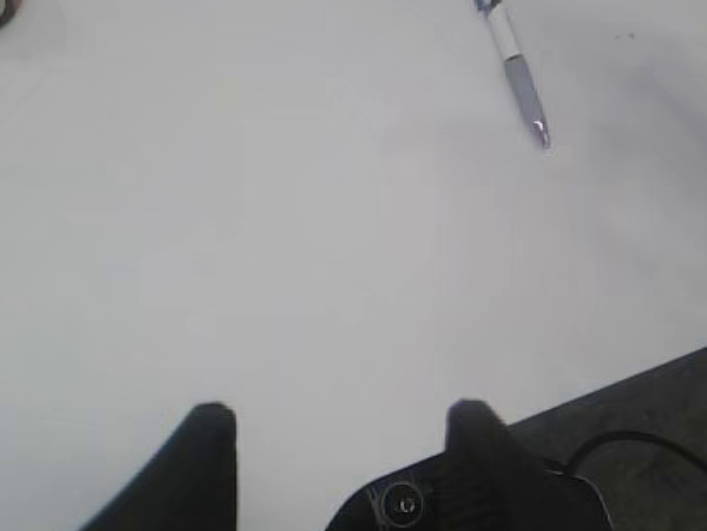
<question>Tell me how far into the scene pixel (254, 391) sits, measured from the camera.</question>
<answer>Approximately 41.3 cm.</answer>
<question>If I'm looking through this camera, how far away is pixel (350, 411)?</question>
<answer>I'd say 42.1 cm.</answer>
<question>Based on this photo, what's the distance between pixel (88, 343) and pixel (350, 411)?</question>
<answer>Approximately 13.2 cm.</answer>
<question>What's the depth to pixel (88, 343)?</question>
<answer>Close to 40.0 cm.</answer>
<question>Give the 3D distance separating pixel (685, 423) and pixel (254, 391).</question>
<answer>Looks like 112.3 cm.</answer>
<question>What's the camera depth reading for pixel (288, 341)?</question>
<answer>I'd estimate 42.2 cm.</answer>
<question>is pixel (165, 252) more distant from the lens than pixel (685, 423)
Reply YES or NO.</question>
<answer>NO</answer>
